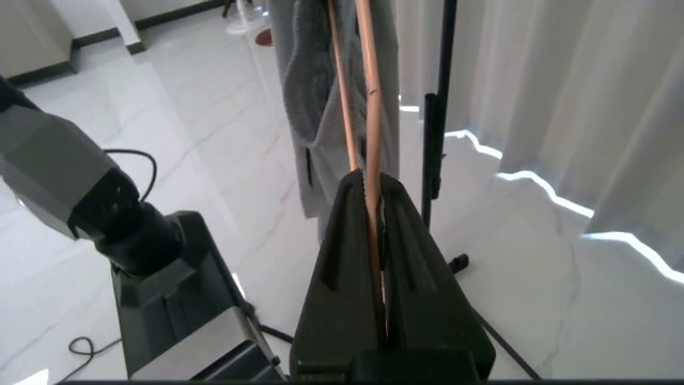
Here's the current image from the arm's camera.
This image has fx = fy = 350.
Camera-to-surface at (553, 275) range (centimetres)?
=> 116 cm
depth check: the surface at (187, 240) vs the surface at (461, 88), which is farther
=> the surface at (461, 88)
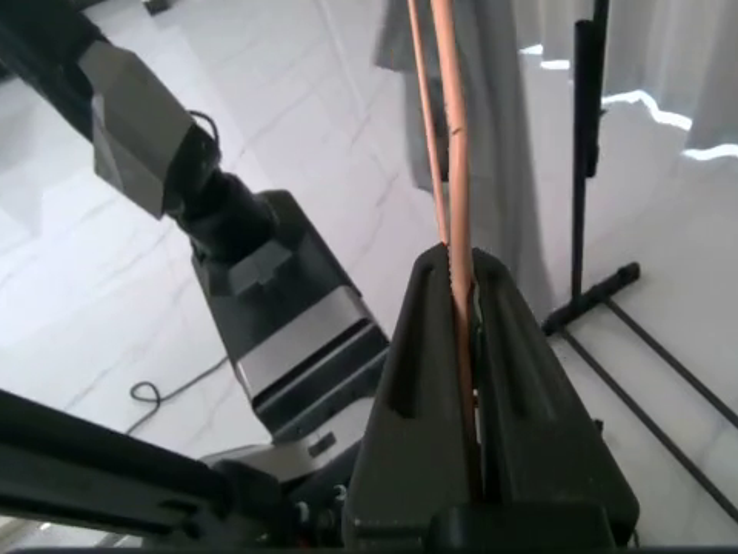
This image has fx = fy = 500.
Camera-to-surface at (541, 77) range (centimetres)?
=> 181 cm
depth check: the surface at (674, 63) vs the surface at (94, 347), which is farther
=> the surface at (94, 347)
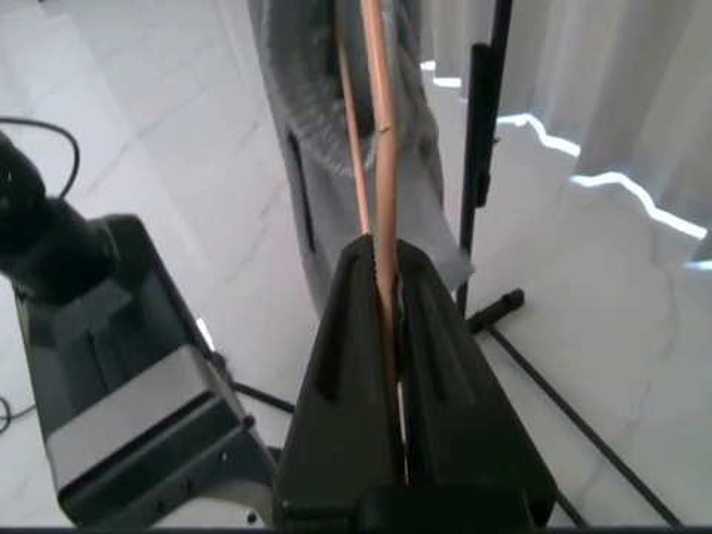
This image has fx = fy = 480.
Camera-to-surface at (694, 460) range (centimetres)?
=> 97 cm
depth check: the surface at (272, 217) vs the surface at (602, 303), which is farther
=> the surface at (272, 217)
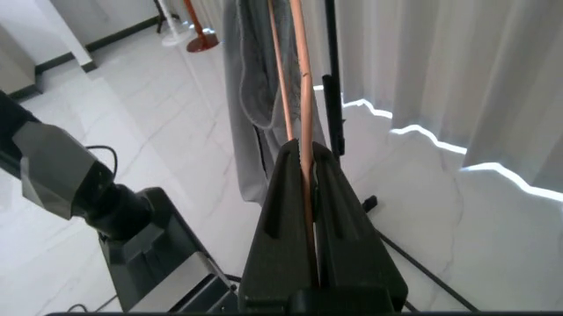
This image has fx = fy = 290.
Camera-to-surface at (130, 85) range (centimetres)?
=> 270 cm
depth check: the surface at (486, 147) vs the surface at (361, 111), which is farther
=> the surface at (361, 111)
